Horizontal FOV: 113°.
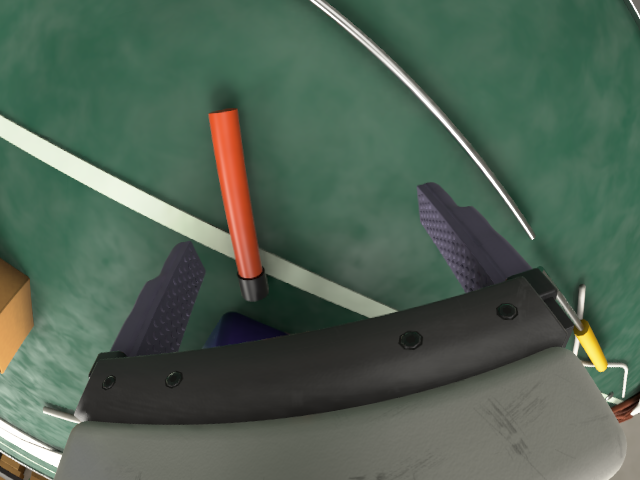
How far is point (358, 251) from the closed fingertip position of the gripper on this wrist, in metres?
0.130

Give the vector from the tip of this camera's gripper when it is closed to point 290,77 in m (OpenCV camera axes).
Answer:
(-0.013, -0.105, 0.048)

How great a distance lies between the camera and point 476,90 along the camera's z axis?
0.207 meters

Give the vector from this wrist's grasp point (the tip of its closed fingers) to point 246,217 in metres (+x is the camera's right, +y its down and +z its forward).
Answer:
(-0.046, -0.012, 0.080)

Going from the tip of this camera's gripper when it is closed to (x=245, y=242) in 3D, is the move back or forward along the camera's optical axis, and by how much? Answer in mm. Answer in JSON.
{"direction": "forward", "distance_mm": 88}

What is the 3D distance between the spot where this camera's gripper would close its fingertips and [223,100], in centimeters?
12.2

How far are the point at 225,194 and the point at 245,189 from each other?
0.048 ft

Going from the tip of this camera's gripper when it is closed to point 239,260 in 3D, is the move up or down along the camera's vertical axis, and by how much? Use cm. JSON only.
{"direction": "down", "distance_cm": 2.1}

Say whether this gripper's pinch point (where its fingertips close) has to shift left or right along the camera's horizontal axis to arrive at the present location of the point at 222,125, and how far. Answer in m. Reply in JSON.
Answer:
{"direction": "left", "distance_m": 0.056}

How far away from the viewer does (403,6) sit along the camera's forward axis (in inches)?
6.93

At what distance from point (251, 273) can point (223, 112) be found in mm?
126

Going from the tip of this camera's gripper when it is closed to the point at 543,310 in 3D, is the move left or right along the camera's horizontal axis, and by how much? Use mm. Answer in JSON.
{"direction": "right", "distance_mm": 52}

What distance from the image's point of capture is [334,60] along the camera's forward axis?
0.196 metres

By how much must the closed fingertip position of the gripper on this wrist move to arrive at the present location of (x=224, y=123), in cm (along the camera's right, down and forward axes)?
(-5.4, -7.1, 4.2)

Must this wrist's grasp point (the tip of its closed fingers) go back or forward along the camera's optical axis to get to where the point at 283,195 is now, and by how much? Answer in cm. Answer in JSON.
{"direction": "forward", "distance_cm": 9.3}

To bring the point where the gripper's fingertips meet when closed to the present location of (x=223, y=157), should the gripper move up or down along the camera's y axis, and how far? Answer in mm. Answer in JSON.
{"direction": "up", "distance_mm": 51}

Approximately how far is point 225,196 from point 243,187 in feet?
0.048

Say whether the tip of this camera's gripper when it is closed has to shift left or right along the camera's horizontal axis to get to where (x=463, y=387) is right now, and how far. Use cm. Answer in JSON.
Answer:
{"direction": "right", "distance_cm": 3.1}

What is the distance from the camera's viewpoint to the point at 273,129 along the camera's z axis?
218 millimetres

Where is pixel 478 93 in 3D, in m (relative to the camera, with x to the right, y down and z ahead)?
(0.120, -0.111, 0.209)
